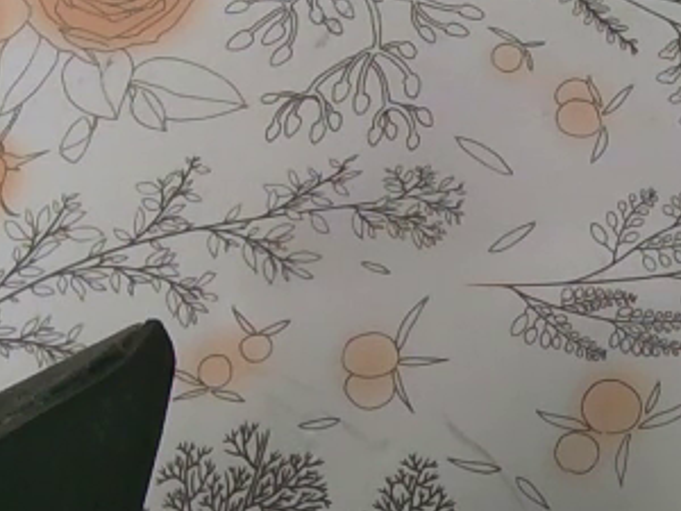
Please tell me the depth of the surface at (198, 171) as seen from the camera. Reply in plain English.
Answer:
Roughly 191 mm.
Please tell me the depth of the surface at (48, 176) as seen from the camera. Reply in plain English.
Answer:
Roughly 195 mm.
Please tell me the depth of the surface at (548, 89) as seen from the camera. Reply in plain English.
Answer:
Roughly 186 mm.
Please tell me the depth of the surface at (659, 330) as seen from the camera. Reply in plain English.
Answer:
Roughly 170 mm.
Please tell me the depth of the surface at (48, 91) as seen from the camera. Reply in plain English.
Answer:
Roughly 200 mm.
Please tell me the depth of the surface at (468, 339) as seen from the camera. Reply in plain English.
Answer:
Roughly 175 mm.
